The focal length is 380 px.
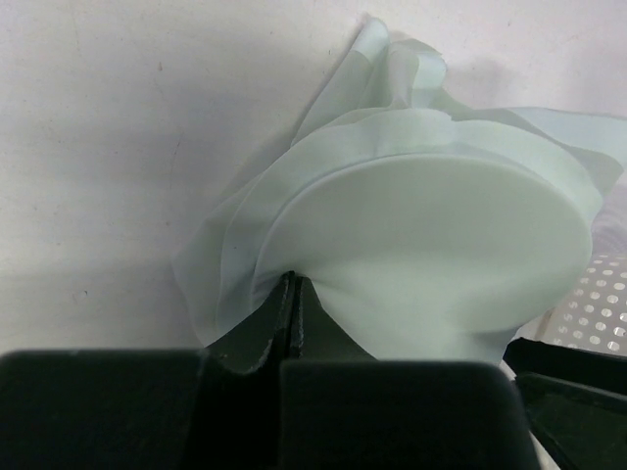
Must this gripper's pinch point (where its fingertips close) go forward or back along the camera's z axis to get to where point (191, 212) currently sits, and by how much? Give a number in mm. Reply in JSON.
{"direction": "back", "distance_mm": 19}

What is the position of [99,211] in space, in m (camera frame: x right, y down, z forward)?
(-0.064, -0.008, 0.114)

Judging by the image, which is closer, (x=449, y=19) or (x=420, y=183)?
(x=420, y=183)

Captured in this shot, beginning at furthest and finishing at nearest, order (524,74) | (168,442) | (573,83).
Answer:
(573,83) → (524,74) → (168,442)

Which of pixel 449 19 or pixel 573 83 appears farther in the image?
pixel 573 83

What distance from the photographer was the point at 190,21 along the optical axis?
11.5cm

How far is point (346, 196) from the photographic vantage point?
0.125 meters

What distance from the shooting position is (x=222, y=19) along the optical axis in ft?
0.393

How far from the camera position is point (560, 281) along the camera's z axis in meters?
0.156

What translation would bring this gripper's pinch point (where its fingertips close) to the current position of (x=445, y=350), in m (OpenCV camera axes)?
(0.066, 0.033, 0.023)

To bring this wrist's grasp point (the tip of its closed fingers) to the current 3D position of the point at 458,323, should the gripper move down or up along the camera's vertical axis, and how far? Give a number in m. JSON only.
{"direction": "down", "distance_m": 0.021}

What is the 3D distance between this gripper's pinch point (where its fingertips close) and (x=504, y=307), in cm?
9.1

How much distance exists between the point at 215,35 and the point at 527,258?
13.7 cm

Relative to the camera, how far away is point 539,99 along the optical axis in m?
0.237

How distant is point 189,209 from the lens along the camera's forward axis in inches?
5.10

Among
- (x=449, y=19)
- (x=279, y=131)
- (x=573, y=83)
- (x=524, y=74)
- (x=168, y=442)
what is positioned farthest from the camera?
(x=573, y=83)

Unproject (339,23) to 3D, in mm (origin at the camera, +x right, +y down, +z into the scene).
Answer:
(10, -81, 144)

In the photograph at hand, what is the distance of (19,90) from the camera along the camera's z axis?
9.7 cm

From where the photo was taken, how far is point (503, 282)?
15.5 cm

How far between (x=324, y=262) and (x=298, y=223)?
0.023m

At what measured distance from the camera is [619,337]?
31.9 cm

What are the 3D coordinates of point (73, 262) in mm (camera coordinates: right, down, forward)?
(-71, 8, 114)

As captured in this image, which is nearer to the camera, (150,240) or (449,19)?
(150,240)

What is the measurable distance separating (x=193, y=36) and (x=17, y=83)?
49 millimetres

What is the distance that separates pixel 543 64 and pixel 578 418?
0.200 metres

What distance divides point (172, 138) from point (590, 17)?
0.916 feet

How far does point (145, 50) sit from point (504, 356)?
20.0 cm
